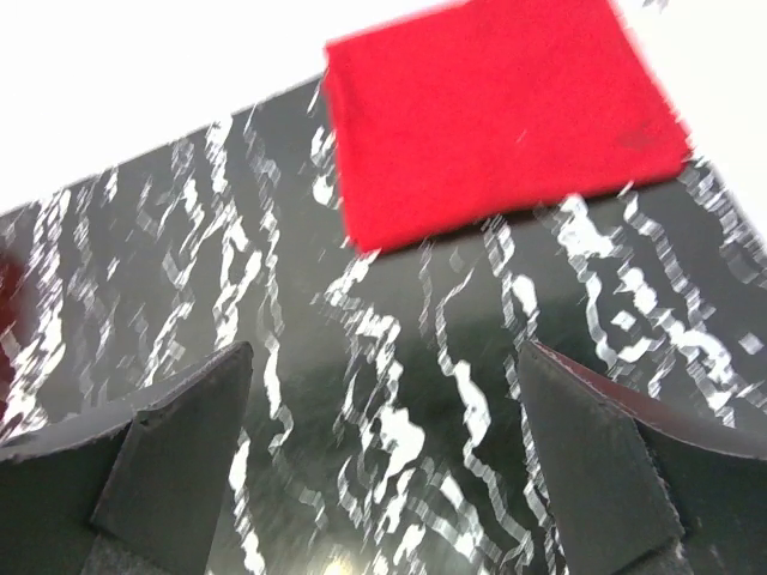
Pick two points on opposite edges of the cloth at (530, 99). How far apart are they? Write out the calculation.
Physical size ~ 24.6 cm
Endpoints: (337, 149), (643, 70)
Size in pixels = sqrt((643 - 337)**2 + (149 - 70)**2) = 316 px
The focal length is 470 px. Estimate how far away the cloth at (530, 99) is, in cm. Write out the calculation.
Depth = focal length * physical size / size in pixels = 470 * 24.6 / 316 = 36.6 cm
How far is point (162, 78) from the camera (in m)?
0.500
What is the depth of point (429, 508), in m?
0.297
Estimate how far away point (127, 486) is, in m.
0.080
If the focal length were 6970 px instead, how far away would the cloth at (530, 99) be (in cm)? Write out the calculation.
Depth = focal length * physical size / size in pixels = 6970 * 24.6 / 316 = 542.6 cm
